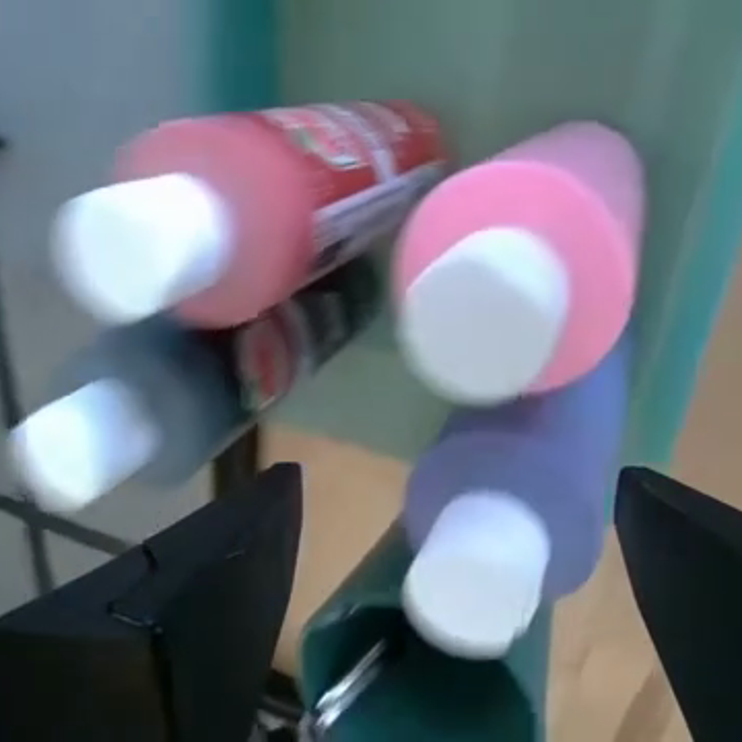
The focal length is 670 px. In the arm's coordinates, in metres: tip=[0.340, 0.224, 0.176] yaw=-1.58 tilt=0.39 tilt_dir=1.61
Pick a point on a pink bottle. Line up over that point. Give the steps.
Pink bottle: at (516, 260)
Spot straight below the gripper: (594, 275)
Offset right in the picture ≈ 0.003 m
Offset up in the picture ≈ 0.035 m
Picture right, in the arm's axes = (cos(yaw), sin(yaw)) = (cos(-1.58), sin(-1.58)) = (-0.009, -1.000)
Picture up, in the arm's axes = (-sin(yaw), cos(yaw)) = (1.000, -0.009)
Move = offset right × picture right + offset up × picture up = 0.003 × (-0.009, -1.000) + 0.035 × (1.000, -0.009) = (0.035, -0.003) m
Goal = tip + move = (0.340, 0.224) + (0.035, -0.003) = (0.375, 0.221) m
Length of the move = √(0.035² + (-0.003)²) = 0.035 m
Lined up already (within 0.02 m)? 0.035 ≥ 0.02, so no
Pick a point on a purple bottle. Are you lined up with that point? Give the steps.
Purple bottle: at (506, 508)
Spot straight below the gripper: (594, 275)
Offset right in the picture ≈ 0.002 m
Offset up in the picture ≈ -0.020 m
Picture right, in the arm's axes = (cos(yaw), sin(yaw)) = (cos(-1.58), sin(-1.58)) = (-0.009, -1.000)
Picture up, in the arm's axes = (-sin(yaw), cos(yaw)) = (1.000, -0.009)
Move = offset right × picture right + offset up × picture up = 0.002 × (-0.009, -1.000) + (-0.020) × (1.000, -0.009) = (-0.020, -0.002) m
Goal = tip + move = (0.340, 0.224) + (-0.020, -0.002) = (0.320, 0.222) m
Length of the move = √((-0.020)² + (-0.002)²) = 0.02010 m
Lined up (within 0.02 m)? 0.02010 ≥ 0.02, so no
